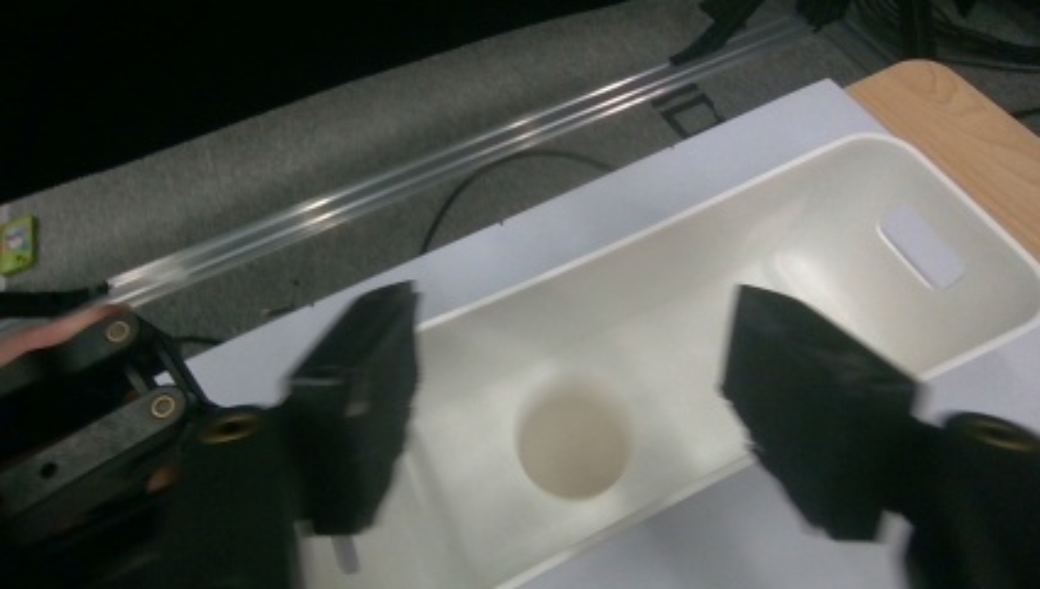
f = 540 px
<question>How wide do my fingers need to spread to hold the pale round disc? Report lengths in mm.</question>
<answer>56 millimeters</answer>
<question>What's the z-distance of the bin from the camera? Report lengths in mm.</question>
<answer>292 millimeters</answer>
